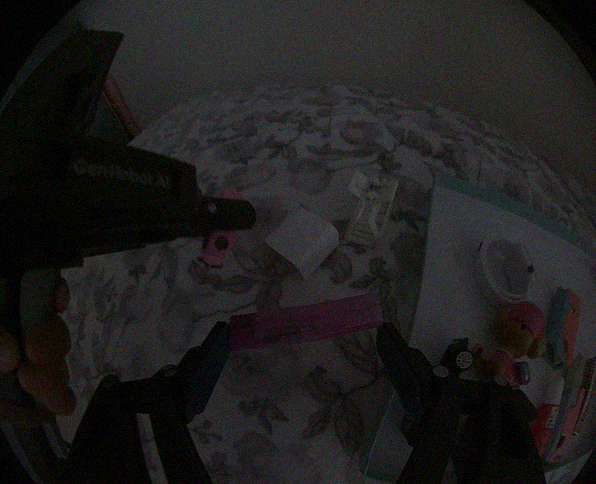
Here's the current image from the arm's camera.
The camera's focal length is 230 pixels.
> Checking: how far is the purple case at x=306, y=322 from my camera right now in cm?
approx. 11.2 centimeters
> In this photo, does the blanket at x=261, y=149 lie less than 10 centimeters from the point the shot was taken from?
no
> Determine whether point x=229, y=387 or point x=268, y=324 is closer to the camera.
point x=268, y=324
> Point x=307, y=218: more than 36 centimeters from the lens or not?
no
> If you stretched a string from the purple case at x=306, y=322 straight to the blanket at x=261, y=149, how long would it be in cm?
approx. 25.9 centimeters
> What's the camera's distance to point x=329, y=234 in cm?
approx. 16.7 centimeters
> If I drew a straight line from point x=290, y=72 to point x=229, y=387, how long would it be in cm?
approx. 60.8 centimeters
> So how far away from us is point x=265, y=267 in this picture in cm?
approx. 19.2 centimeters
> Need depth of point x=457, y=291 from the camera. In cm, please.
approx. 14.7 centimeters
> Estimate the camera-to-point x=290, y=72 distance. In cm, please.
approx. 41.0 centimeters
